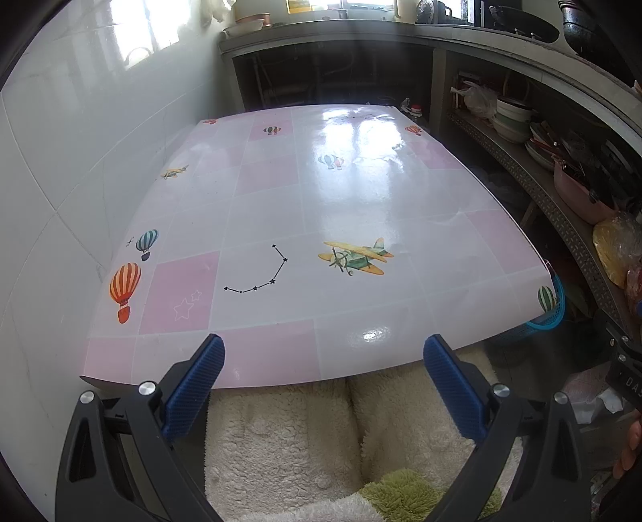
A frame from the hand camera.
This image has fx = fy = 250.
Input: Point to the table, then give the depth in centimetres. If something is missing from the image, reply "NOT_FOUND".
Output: (340, 193), 30.1 cm
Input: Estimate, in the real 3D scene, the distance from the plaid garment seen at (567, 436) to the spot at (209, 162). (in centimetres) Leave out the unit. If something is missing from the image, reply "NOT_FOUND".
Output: NOT_FOUND
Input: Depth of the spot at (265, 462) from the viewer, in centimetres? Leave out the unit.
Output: 14.9
